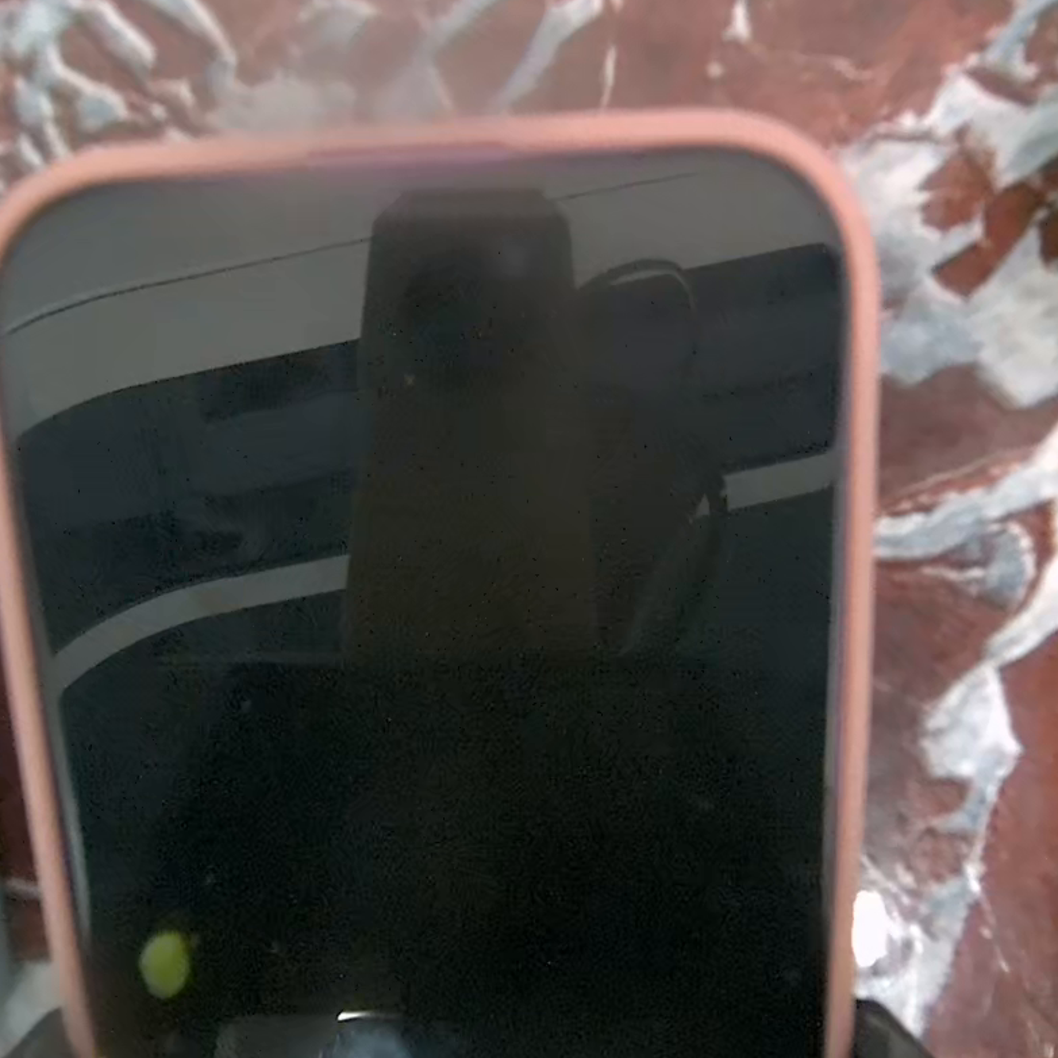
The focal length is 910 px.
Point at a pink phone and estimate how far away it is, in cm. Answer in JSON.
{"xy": [292, 491], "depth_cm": 7.9}
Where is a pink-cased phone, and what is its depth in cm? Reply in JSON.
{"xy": [481, 142], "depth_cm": 7.5}
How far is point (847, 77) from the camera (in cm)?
8.0
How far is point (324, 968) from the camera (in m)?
0.086
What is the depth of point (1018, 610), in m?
0.089
